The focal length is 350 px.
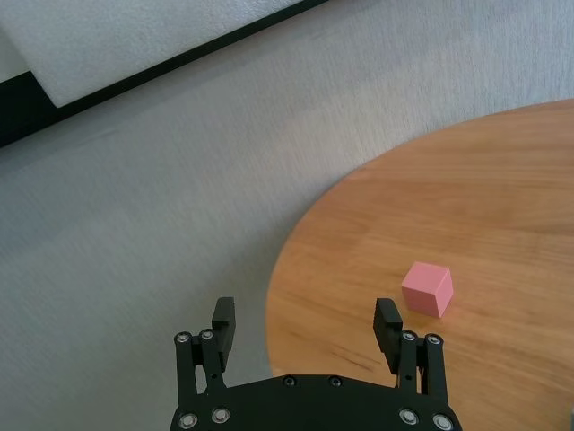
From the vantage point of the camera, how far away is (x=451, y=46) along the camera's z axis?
54.2 cm

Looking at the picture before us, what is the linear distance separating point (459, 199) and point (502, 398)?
23.7 cm

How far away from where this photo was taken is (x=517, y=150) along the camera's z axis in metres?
0.445

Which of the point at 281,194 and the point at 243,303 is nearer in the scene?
the point at 281,194

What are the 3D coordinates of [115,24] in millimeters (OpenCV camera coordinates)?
(-174, -202, 363)

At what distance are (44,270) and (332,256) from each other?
0.381m

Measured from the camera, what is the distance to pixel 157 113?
17.30 inches

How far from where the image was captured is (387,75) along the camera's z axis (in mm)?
525

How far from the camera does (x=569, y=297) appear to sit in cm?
26.4

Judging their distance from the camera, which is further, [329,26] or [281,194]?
[281,194]

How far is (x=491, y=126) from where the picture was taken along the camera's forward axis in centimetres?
51.6

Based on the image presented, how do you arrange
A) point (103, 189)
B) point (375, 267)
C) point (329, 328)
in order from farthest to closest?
point (103, 189) > point (375, 267) > point (329, 328)

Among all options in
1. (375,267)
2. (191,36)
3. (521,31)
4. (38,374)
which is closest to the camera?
(375,267)

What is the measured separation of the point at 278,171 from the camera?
20.78 inches

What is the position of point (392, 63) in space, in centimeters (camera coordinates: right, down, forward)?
(16.3, -23.2, 52.1)

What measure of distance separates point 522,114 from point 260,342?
0.559m

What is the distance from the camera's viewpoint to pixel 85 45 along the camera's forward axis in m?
0.360

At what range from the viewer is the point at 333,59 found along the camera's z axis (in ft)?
1.605

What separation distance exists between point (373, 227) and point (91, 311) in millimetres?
417

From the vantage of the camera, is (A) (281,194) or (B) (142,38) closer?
(B) (142,38)

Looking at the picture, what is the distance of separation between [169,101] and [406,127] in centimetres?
36.9

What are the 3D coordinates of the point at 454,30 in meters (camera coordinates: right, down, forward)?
(0.262, -0.289, 0.534)

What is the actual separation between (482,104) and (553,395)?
20.76 inches
